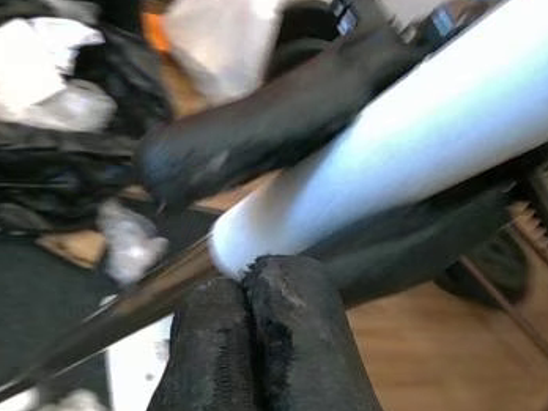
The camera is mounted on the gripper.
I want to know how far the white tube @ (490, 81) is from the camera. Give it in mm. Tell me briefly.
In this image, the depth of the white tube @ (490, 81) is roughly 137 mm.
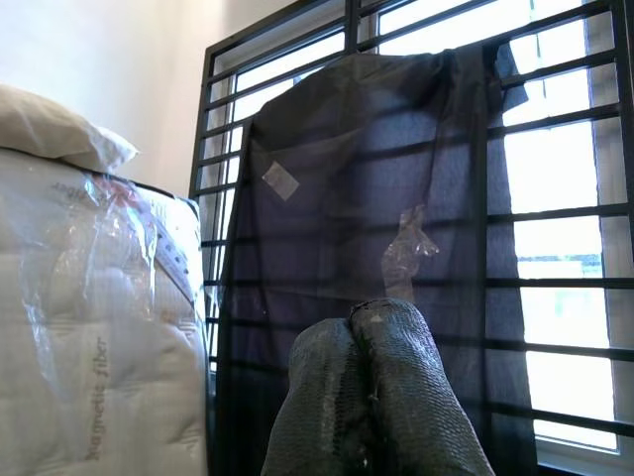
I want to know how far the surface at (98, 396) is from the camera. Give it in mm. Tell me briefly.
In this image, the depth of the surface at (98, 396) is roughly 775 mm.
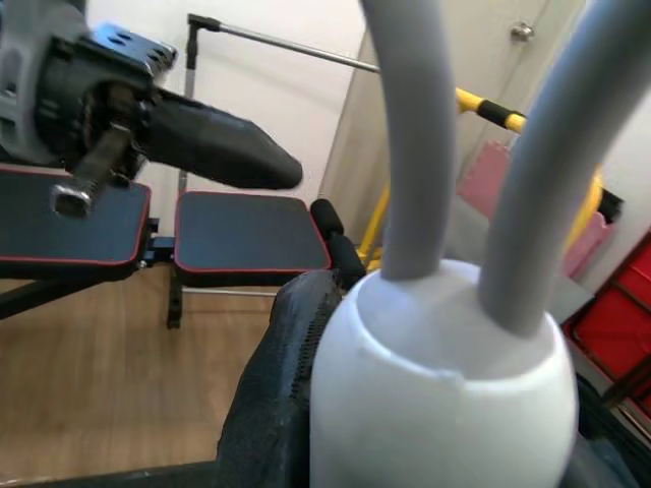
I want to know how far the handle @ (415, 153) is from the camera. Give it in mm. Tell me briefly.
In this image, the depth of the handle @ (415, 153) is roughly 58 mm.
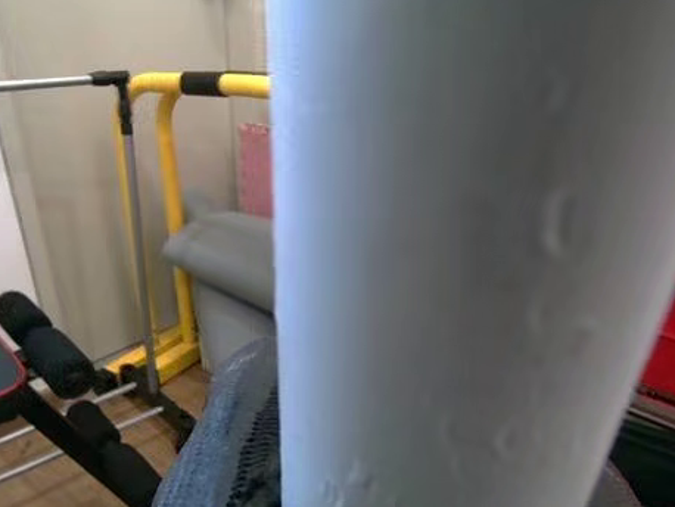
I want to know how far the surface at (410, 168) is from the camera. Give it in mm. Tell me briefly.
In this image, the depth of the surface at (410, 168) is roughly 43 mm.
